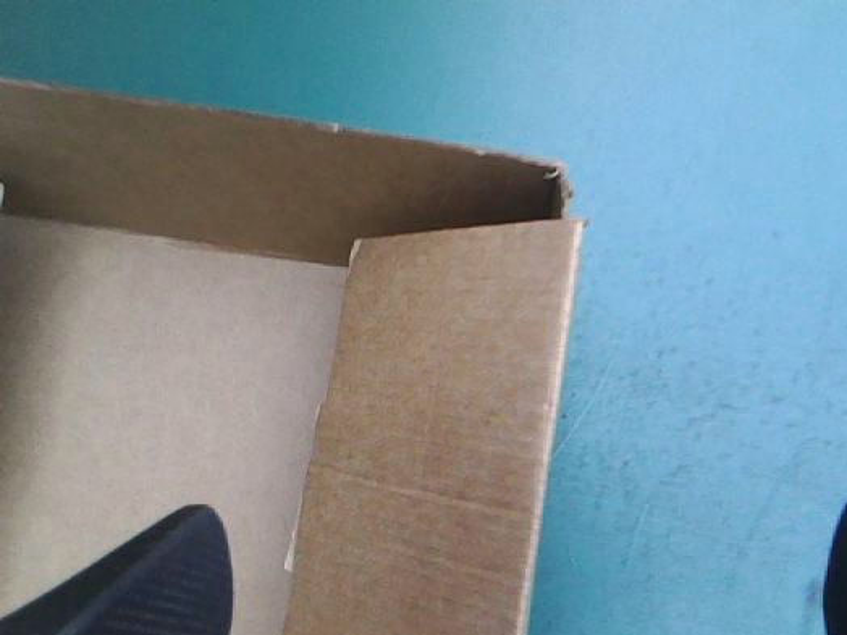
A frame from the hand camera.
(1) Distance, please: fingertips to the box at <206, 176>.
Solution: ~8 in
